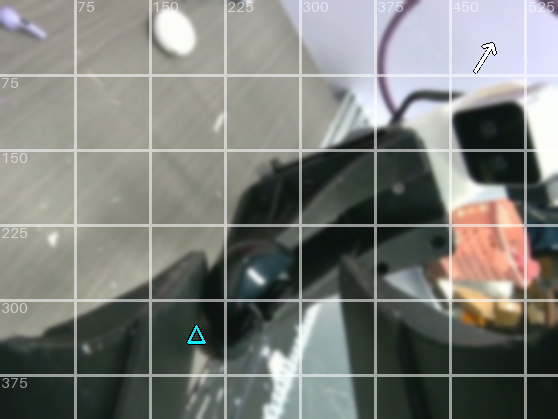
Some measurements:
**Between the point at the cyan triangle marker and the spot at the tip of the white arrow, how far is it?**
68.4 cm

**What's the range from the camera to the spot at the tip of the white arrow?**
61.0 cm

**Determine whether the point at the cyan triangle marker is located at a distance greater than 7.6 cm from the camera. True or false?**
true

